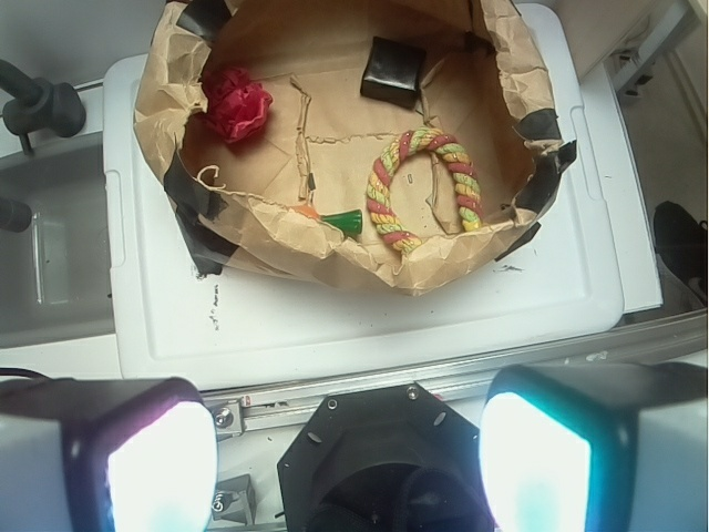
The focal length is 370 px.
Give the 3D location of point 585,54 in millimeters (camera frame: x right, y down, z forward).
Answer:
(192, -167, 261)

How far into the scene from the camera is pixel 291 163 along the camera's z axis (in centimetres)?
30.3

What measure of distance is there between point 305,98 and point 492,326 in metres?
0.243

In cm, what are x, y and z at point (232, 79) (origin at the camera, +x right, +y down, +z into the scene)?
(-8.3, -15.2, 28.4)

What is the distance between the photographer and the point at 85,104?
33.0cm

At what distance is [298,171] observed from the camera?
0.301 metres

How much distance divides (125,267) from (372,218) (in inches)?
8.13

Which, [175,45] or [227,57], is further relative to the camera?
[227,57]

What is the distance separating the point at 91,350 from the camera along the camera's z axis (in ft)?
1.019

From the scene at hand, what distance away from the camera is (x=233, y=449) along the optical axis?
0.279 m

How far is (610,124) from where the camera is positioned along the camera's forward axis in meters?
0.289

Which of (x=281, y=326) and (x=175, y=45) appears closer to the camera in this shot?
(x=175, y=45)

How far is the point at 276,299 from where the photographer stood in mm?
286

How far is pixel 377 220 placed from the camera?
281 millimetres

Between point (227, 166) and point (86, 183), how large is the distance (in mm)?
144

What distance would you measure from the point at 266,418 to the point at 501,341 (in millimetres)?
189

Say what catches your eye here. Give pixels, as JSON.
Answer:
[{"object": "metal rail", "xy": [334, 388]}, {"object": "black hexagonal plate", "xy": [382, 466]}]
